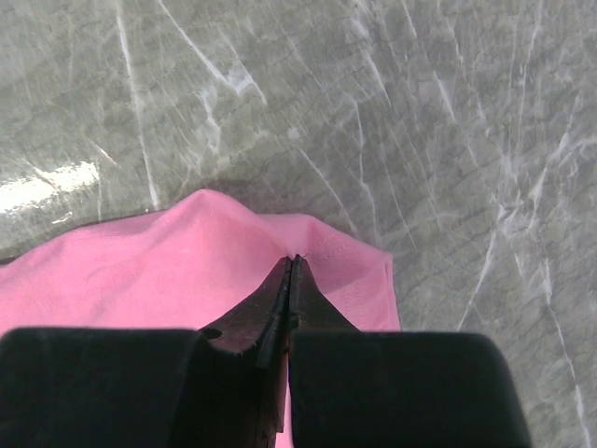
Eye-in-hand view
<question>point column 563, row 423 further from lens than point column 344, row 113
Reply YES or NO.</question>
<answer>YES.</answer>
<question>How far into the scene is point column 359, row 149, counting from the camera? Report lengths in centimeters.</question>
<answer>About 17.2 centimetres.</answer>
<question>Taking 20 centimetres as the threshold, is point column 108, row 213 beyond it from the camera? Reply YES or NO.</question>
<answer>NO.</answer>
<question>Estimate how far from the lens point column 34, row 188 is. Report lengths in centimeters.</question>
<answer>About 13.9 centimetres.</answer>
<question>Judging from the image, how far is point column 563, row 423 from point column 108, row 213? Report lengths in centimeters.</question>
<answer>About 32.8 centimetres.</answer>
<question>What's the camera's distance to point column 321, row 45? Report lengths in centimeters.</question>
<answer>About 15.6 centimetres.</answer>
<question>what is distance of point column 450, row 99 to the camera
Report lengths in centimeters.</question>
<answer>About 17.9 centimetres.</answer>
